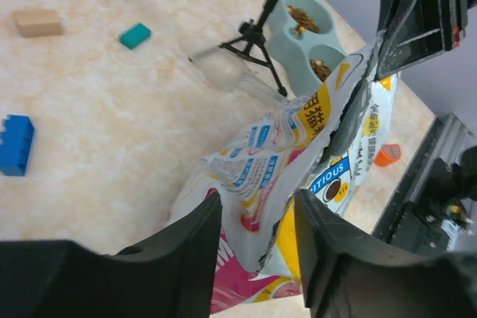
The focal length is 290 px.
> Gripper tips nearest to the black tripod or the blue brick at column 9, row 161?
The blue brick is the closer one.
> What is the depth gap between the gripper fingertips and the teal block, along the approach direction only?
Roughly 37.7 cm.
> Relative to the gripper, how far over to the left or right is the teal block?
Best guess: 20.3 cm to the left.
